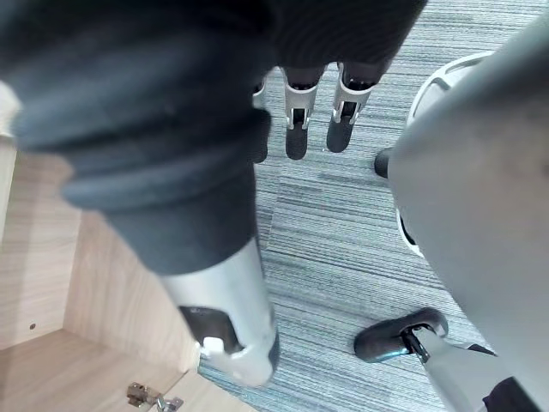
What is the distance between the small metal hinge at (x=147, y=396) and the light wooden cabinet panel at (x=51, y=284), measured point to point? Use a full sentence.
The actual distance between the small metal hinge at (x=147, y=396) and the light wooden cabinet panel at (x=51, y=284) is close to 35 cm.
Please tell me the depth of the small metal hinge at (x=147, y=396) as seen from the camera. Use a full sentence.
The small metal hinge at (x=147, y=396) lies at roughly 48 cm from the camera.
Does the light wooden cabinet panel at (x=51, y=284) lie beyond 100 cm of the camera?
No.
What's the depth to pixel (x=372, y=302)? Use a full sentence.
The range from the camera to pixel (x=372, y=302) is 55 cm.
Looking at this photo, what's the depth of pixel (x=212, y=333)? Use a full sentence.
The distance between the camera and pixel (x=212, y=333) comes out to 7 cm.
Which of the two, pixel (x=319, y=358) or pixel (x=491, y=78), is further from the camera? Use a full sentence.
Of the pair pixel (x=319, y=358) and pixel (x=491, y=78), the one farther out is pixel (x=319, y=358).
What depth would a depth sensor at the camera report for pixel (x=401, y=69)? Use a full sentence.
The distance between the camera and pixel (x=401, y=69) comes out to 55 cm.
distance camera pixel (x=373, y=257)
Use a full sentence.
The estimated depth of pixel (x=373, y=257) from the camera is 56 cm.
